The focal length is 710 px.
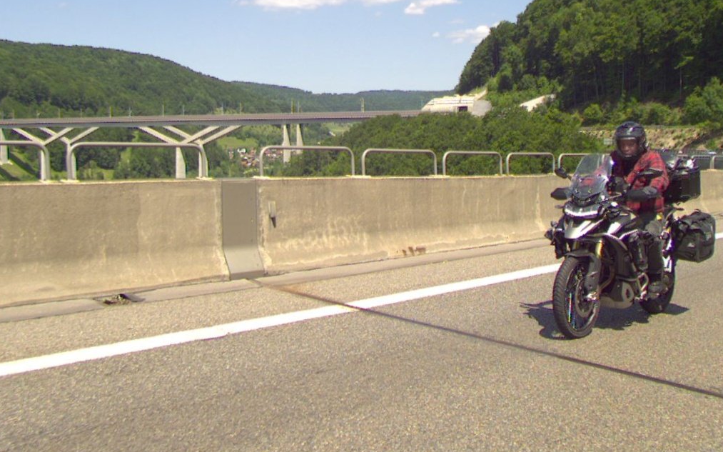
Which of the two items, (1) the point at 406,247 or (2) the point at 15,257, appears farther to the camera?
(1) the point at 406,247

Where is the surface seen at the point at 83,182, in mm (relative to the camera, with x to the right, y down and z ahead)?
(-2936, -435, 7307)

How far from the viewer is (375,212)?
408 inches

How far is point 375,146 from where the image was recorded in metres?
10.5

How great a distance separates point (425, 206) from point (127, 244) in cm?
499

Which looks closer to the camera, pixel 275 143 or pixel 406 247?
pixel 275 143

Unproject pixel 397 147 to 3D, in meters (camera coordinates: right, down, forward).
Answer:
(0.54, -1.16, 10.80)

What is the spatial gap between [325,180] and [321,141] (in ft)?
1.68

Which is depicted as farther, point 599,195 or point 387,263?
point 387,263

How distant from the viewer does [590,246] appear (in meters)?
6.19

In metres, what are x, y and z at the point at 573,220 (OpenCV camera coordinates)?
(1.79, -0.06, 6.19)

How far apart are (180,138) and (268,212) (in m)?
1.48

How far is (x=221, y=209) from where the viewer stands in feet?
27.9

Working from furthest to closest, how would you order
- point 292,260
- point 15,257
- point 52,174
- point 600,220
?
point 292,260
point 52,174
point 15,257
point 600,220

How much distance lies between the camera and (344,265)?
9.30 metres

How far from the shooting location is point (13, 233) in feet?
22.5

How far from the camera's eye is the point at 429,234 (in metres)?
11.1

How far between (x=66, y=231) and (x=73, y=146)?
87 centimetres

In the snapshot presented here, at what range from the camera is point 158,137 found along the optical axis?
7806 millimetres

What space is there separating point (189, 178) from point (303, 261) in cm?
191

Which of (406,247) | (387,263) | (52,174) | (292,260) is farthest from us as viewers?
(406,247)

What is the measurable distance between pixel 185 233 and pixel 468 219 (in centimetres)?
532

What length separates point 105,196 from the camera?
749 centimetres
